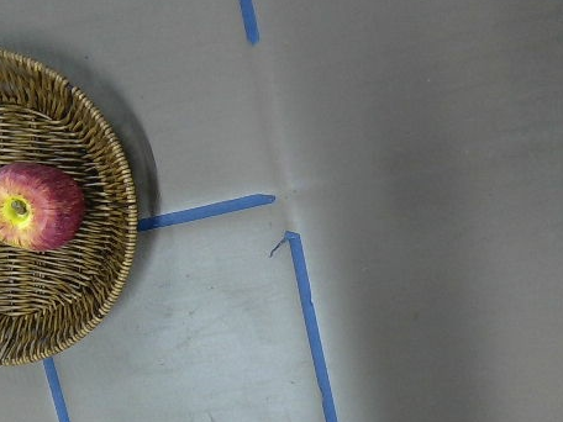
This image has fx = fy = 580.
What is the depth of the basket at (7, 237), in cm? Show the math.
Real size ≈ 24.7 cm
Edge pixels: (7, 52), (7, 364)
Size in the image = 364 - 52 = 312 px
Depth = focal length * real size / size in the image = 580 * 24.7 / 312 = 45.9 cm
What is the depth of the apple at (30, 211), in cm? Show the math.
Real size ≈ 6.4 cm
Edge pixels: (23, 248), (39, 165)
Size in the image = sqrt((39 - 23)^2 + (248 - 165)^2) = 85 px
Depth = focal length * real size / size in the image = 580 * 6.4 / 85 = 43.7 cm
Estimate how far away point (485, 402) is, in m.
0.490
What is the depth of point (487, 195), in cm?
46.0
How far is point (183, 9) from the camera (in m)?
0.453
